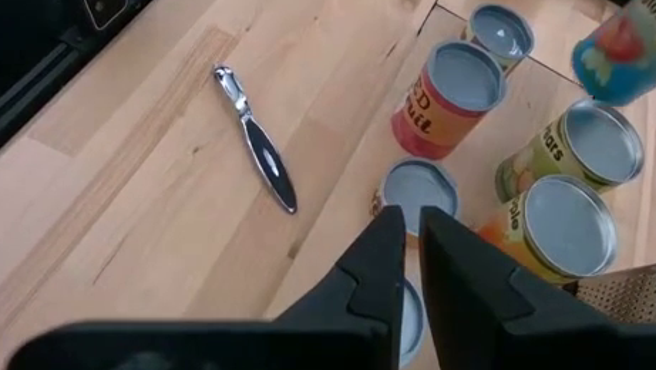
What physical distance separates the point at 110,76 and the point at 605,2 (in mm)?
643

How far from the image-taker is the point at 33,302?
0.339 metres

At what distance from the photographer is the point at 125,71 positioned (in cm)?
42.4

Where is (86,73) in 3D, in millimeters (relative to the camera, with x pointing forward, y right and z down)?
(417, -211, -98)

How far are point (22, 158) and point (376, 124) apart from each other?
0.282 metres

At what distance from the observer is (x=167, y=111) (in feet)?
1.365

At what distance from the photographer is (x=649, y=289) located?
1.102 ft

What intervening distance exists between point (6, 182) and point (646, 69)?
485 millimetres

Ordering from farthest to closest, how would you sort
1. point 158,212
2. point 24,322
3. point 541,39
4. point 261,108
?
point 541,39 → point 261,108 → point 158,212 → point 24,322

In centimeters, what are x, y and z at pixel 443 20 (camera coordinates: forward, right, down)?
(47.2, 12.2, -17.3)

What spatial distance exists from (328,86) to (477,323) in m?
0.411

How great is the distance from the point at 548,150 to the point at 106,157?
0.348 meters

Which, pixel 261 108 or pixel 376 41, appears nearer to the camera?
pixel 261 108

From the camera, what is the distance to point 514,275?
0.072 meters

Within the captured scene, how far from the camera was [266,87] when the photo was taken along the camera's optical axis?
0.447 metres

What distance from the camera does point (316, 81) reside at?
18.16 inches

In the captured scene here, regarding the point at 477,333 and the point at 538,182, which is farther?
the point at 538,182

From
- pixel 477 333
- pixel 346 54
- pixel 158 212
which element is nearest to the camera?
pixel 477 333

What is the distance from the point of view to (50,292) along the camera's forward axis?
1.125 feet

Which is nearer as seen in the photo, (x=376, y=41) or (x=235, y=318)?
(x=235, y=318)

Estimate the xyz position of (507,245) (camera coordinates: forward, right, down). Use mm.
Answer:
(301, 119, 40)

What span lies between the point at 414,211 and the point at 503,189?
3.93 inches

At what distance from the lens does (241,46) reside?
46.1cm
